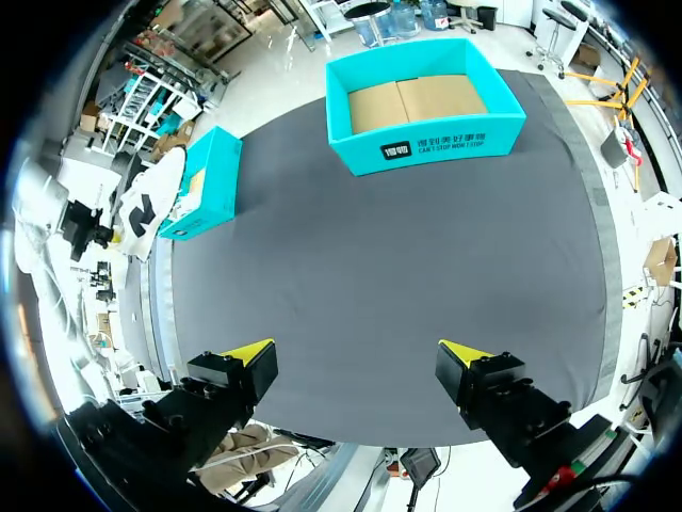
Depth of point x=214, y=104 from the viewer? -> 207.2 cm.
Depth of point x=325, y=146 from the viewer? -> 52.3 cm.
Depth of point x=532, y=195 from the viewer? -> 35.9 cm.
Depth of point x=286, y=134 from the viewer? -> 57.5 cm.
